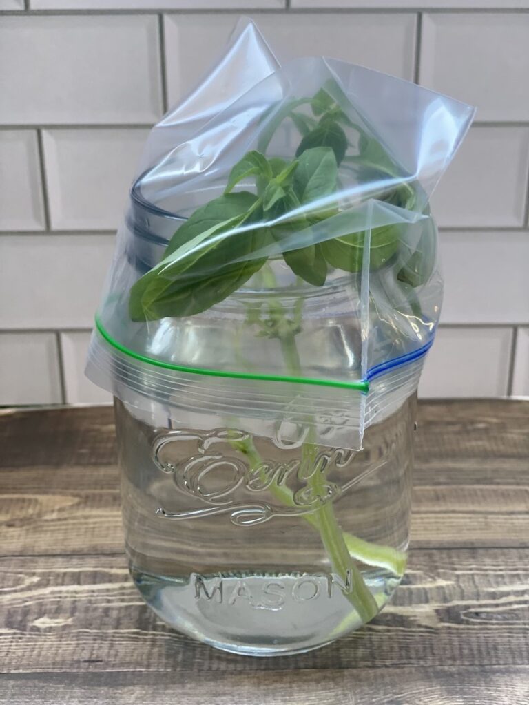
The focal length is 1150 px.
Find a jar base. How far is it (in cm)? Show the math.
Location: (260, 608)
Edge pixels: (147, 604), (380, 608)
Apparent size = sqrt((380 - 147)^2 + (608 - 604)^2) = 233 px
True size: about 8.9 cm
Distance from the camera = focal length * true size / apparent size = 1150 * 8.9 / 233 = 43.9 cm
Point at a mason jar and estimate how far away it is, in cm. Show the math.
Location: (263, 527)
Edge pixels: (123, 510), (407, 542)
Apparent size = sqrt((407 - 123)^2 + (542 - 510)^2) = 286 px
True size: about 10.9 cm
Distance from the camera = focal length * true size / apparent size = 1150 * 10.9 / 286 = 43.8 cm
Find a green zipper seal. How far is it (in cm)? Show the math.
Location: (231, 375)
Edge pixels: (101, 337), (366, 392)
Apparent size = sqrt((366 - 101)^2 + (392 - 337)^2) = 271 px
True size: about 9.2 cm
Distance from the camera = focal length * true size / apparent size = 1150 * 9.2 / 271 = 39.0 cm
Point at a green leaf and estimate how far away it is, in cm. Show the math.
Location: (201, 261)
Edge pixels: (133, 319), (257, 204)
Apparent size = sqrt((257 - 133)^2 + (319 - 204)^2) = 169 px
True size: about 5.7 cm
Distance from the camera = focal length * true size / apparent size = 1150 * 5.7 / 169 = 38.8 cm
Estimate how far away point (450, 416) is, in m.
0.618
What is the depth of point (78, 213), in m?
0.590
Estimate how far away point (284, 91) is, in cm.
42.8
